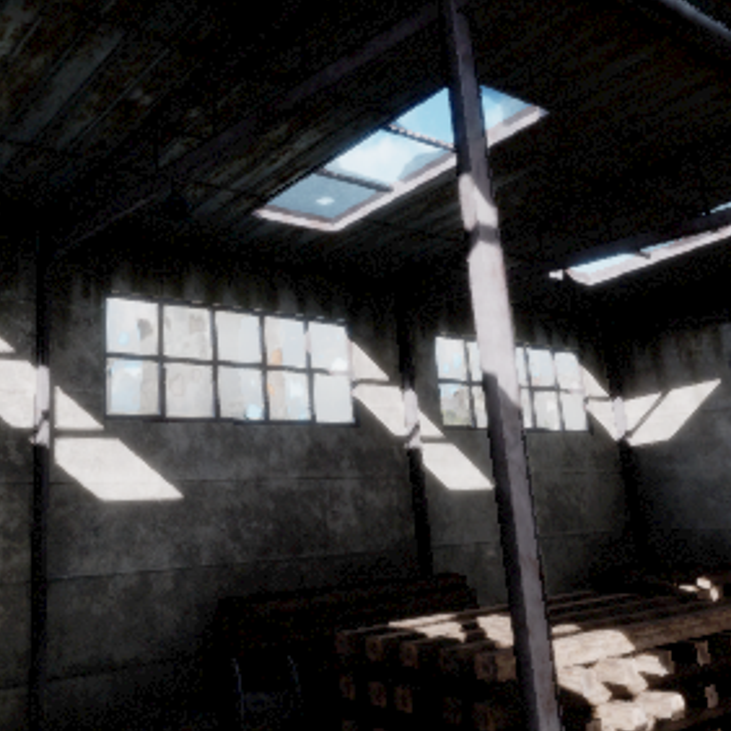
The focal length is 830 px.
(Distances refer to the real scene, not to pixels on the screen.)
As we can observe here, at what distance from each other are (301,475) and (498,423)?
9.59m

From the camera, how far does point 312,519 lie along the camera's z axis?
15.3m

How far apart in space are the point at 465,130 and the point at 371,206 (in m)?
7.68

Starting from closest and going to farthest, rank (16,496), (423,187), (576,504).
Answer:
(16,496) → (423,187) → (576,504)

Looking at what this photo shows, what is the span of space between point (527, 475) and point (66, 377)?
8.25m

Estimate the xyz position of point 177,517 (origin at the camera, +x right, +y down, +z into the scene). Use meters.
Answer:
(-3.08, 2.40, 13.28)

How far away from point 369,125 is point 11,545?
767 cm

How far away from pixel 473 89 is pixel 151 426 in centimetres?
847

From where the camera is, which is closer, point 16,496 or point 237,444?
point 16,496

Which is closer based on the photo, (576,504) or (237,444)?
(237,444)

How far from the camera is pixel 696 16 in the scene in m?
9.92

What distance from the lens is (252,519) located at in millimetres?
14355

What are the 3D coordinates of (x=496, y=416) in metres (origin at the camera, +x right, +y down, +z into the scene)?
(0.84, 0.32, 6.09)

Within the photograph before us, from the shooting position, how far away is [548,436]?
20895 millimetres

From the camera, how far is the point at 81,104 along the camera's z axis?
30.6ft

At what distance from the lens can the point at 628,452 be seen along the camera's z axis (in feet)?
74.8

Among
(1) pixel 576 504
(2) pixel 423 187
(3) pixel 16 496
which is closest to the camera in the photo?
(3) pixel 16 496

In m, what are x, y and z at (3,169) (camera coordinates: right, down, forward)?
(-4.95, -2.68, 10.46)

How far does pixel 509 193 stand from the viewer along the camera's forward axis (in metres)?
14.3

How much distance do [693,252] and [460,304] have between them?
16.0ft

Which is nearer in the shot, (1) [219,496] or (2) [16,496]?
(2) [16,496]

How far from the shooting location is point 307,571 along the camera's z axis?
49.4ft

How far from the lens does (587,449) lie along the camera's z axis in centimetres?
2194
